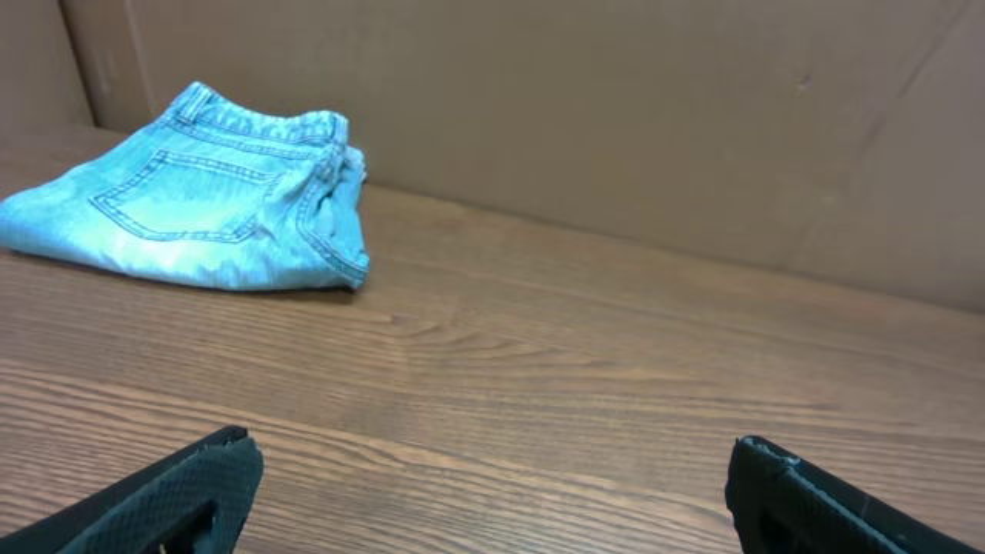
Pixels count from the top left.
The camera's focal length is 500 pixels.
* **forward distance from the fingertips along the gripper's pointing direction to the denim:** 13.7 inches
* **L/R of the denim w.r.t. gripper:** left
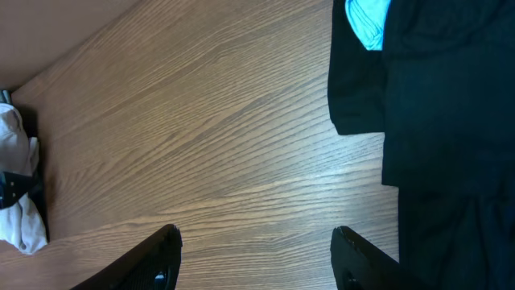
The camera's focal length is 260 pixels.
* **forward distance from the fingertips along the gripper's pointing direction to the black garment at (426, 91):** 7.6 inches
* **L/R of the black garment at (426, 91) w.r.t. gripper:** right
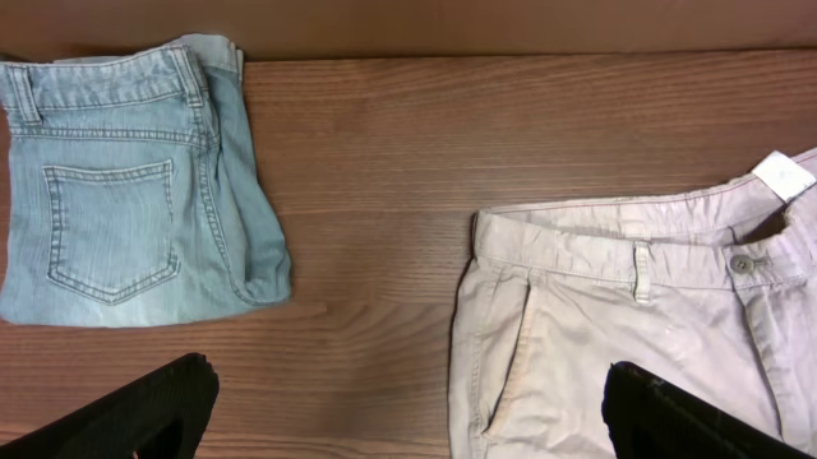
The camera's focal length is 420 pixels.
* **forward distance from the fingertips along the gripper's pointing direction to the shorts at (661, 282):** 9.9 inches
* **L/R of the denim at (146, 236) w.r.t. gripper:** left
